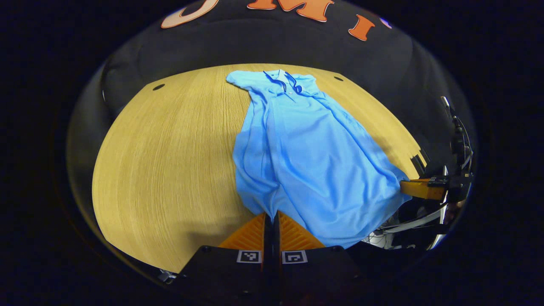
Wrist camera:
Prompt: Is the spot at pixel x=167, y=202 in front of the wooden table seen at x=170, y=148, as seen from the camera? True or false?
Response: True

